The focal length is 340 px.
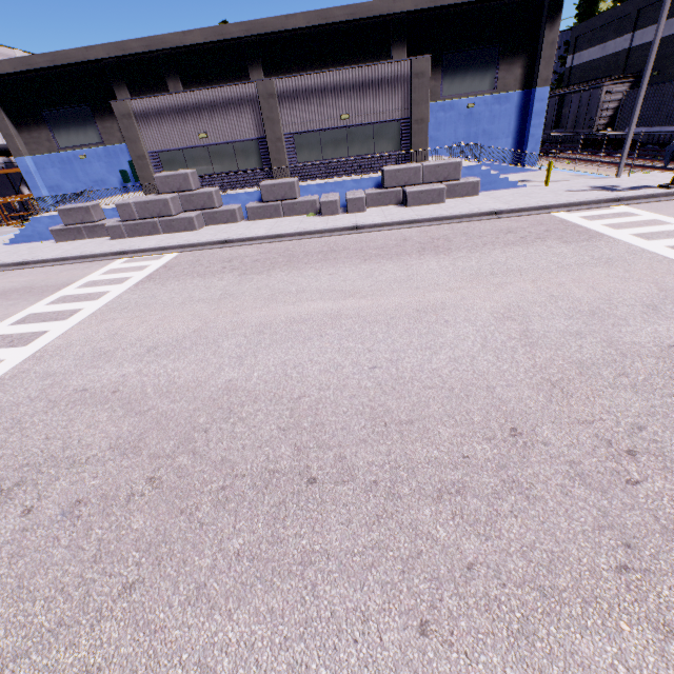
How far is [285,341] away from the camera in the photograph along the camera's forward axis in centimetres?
729

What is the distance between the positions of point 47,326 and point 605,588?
12.6m

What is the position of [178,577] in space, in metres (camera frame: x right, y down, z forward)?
(-1.61, 2.44, 3.42)

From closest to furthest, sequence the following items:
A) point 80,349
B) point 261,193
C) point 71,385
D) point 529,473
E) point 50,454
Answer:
point 529,473 → point 50,454 → point 71,385 → point 80,349 → point 261,193

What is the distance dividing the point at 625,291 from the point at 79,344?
12866mm

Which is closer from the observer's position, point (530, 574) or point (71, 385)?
point (530, 574)

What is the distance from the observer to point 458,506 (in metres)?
3.74

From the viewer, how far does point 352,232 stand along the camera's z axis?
14.8 m

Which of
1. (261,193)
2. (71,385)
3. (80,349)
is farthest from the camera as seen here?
(261,193)

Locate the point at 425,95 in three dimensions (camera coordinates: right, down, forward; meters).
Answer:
(4.66, -12.65, 17.64)

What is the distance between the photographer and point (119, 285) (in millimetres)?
12031

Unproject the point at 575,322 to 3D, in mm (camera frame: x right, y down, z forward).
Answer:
(4725, -282, 6676)

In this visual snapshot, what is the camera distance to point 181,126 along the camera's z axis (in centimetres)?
1881

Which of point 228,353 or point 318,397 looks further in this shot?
point 228,353

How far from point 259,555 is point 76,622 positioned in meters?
1.73

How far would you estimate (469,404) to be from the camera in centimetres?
505

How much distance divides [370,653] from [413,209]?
1688 centimetres

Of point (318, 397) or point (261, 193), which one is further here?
point (261, 193)

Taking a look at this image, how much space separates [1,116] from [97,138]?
260 inches

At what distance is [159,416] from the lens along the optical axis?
5.61 metres

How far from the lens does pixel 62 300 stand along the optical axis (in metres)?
11.3

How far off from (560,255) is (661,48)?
32927 mm

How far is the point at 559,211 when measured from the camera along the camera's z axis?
1405cm
